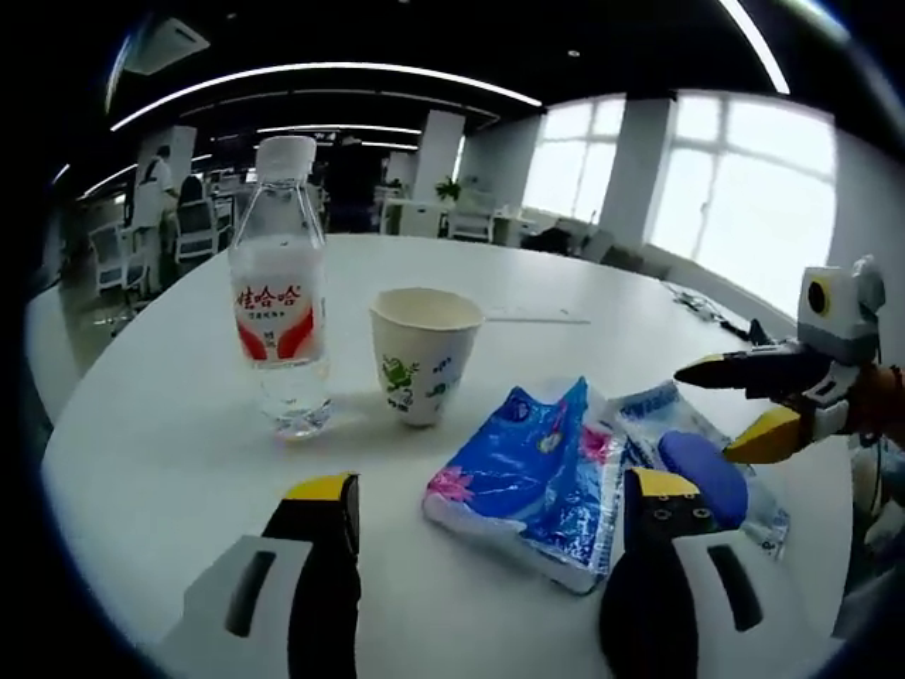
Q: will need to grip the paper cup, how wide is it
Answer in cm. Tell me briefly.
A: 5.9 centimetres
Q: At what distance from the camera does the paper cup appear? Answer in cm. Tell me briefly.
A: Its depth is about 15.7 centimetres.
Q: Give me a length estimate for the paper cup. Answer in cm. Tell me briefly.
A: I make the paper cup about 8.7 centimetres.
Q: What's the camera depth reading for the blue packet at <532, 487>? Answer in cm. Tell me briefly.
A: 14.7 centimetres or so.
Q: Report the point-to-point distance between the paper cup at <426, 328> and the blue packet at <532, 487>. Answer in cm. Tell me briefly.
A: Close to 10.2 centimetres.
